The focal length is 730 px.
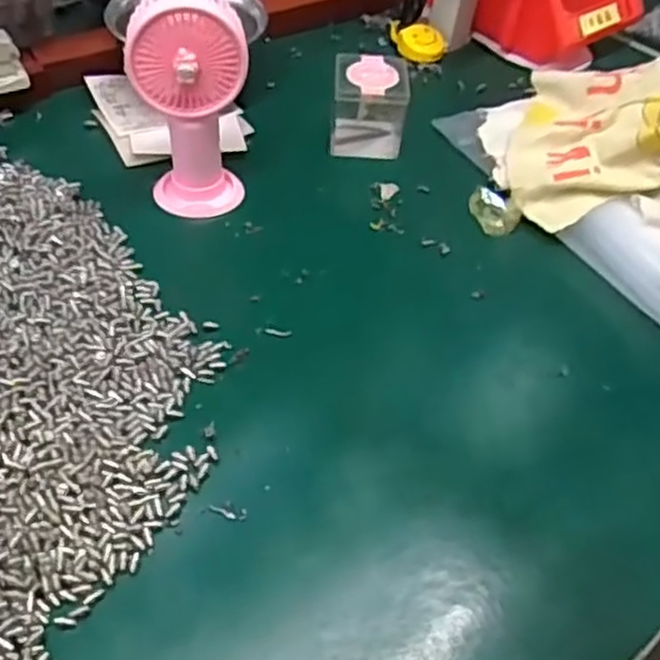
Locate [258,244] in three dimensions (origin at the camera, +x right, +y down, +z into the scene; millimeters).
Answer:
(-52, -60, 521)

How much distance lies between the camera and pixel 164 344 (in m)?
0.44

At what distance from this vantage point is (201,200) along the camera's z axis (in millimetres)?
540

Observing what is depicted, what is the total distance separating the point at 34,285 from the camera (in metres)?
0.47

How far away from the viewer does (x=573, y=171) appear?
1.777 ft

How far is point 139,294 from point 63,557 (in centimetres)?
19.0

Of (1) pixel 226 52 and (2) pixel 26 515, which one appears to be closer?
(2) pixel 26 515

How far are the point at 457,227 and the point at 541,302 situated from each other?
0.283 ft

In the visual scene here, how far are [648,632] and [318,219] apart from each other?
33.9cm

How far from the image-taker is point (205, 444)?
1.321 ft

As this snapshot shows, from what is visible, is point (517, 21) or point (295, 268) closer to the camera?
point (295, 268)

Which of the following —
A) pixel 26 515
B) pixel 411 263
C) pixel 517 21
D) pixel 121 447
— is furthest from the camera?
pixel 517 21

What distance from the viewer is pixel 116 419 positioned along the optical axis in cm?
40.3

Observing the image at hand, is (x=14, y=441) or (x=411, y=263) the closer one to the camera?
(x=14, y=441)

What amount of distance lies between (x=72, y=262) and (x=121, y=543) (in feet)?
0.68

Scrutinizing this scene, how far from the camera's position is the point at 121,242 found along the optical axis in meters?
0.51

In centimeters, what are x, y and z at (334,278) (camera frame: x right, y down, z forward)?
(0.2, -3.4, 50.5)

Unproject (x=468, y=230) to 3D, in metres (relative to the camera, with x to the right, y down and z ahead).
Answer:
(0.098, -0.070, 0.545)

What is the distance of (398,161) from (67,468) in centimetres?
36.2

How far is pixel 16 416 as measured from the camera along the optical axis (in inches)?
15.37

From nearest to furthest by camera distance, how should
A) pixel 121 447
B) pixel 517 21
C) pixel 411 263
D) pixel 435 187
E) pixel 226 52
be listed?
1. pixel 121 447
2. pixel 226 52
3. pixel 411 263
4. pixel 435 187
5. pixel 517 21

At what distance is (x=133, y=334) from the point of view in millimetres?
444

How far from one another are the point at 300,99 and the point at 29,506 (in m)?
0.43
